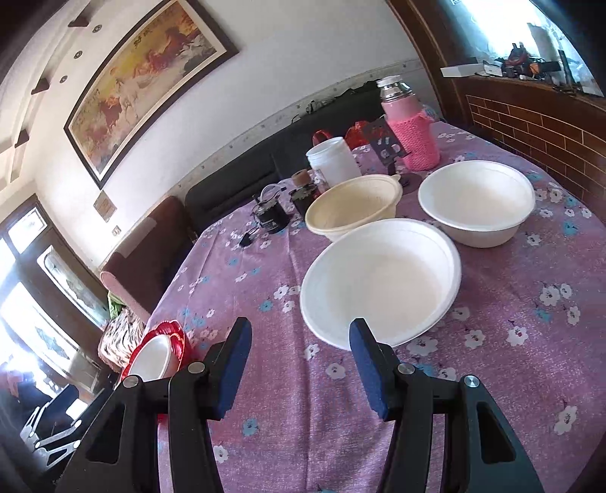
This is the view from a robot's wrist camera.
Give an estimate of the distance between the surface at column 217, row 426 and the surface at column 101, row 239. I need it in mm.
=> Around 3046 mm
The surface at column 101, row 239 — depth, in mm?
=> Around 2089 mm
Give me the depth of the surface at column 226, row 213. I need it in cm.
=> Around 158.0 cm
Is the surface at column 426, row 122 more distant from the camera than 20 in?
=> No
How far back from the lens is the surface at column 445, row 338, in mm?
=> Around 166 mm
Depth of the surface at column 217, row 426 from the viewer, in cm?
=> Around 20.7 cm
